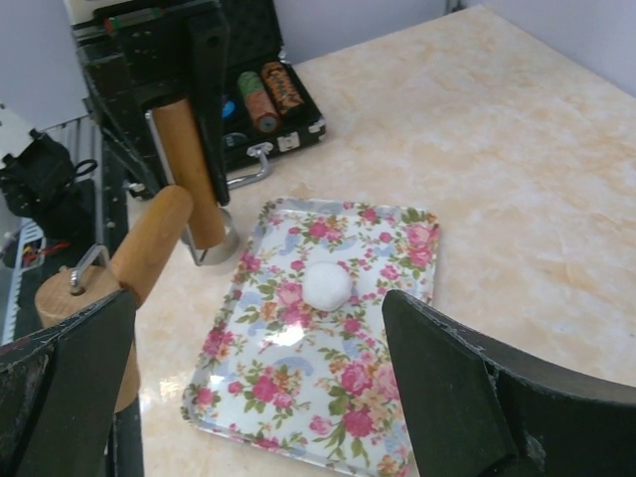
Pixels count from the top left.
Input: Please indicate whether the gripper jaws are to the right or left of the white dough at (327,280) in the image.
A: right
B: left
Output: B
Input: does moving the white dough to the wooden rolling pin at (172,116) mean bringing it closer to the camera or farther from the camera?
A: closer
B: farther
Output: A
Input: In the picture, would the wooden rolling pin be moved right or left to get to the white dough?
A: right
B: left
Output: A
Input: Image-space vertical direction needed to move the wooden rolling pin onto the white dough: up or down?
A: up
B: down
Output: B
